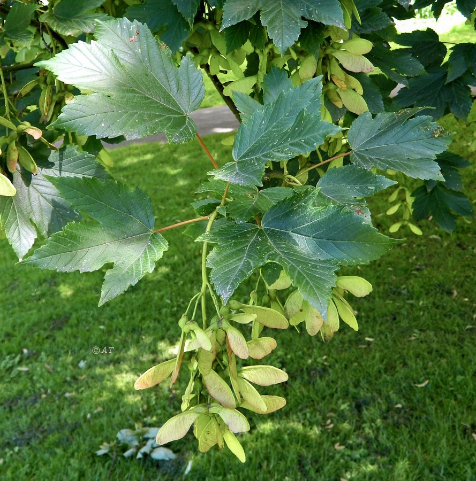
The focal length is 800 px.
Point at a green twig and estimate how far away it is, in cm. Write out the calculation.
Pixel: (204, 270)
Edge pixels: (203, 329), (214, 210)
Span in pixels = √((214 - 203)² + (329 - 210)²) = 120 px
Real span ≈ 8.1 cm
Depth = focal length × real span / span in pixels = 800 × 8.1 / 120 = 54.0 cm
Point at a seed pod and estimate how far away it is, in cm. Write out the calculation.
Pixel: (12, 156)
Edge pixels: (12, 140), (12, 172)
Span in pixels = 172 - 140 = 32 px
Real span ≈ 2.7 cm
Depth = focal length × real span / span in pixels = 800 × 2.7 / 32 = 67.5 cm
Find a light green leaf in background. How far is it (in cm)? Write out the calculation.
Pixel: (127, 85)
Edge pixels: (39, 63), (198, 105)
Span in pixels = √((198 - 39)² + (105 - 63)²) = 164 px
Real span ≈ 11.9 cm
Depth = focal length × real span / span in pixels = 800 × 11.9 / 164 = 58.0 cm
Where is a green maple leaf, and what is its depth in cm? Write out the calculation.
Pixel: (295, 246)
Edge pixels: (209, 255), (397, 241)
Span in pixels = √((397 - 209)² + (255 - 241)²) = 189 px
Real span ≈ 12.2 cm
Depth = focal length × real span / span in pixels = 800 × 12.2 / 189 = 51.6 cm
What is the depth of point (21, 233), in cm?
69.4
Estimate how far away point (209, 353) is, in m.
0.532
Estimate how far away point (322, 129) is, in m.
0.539
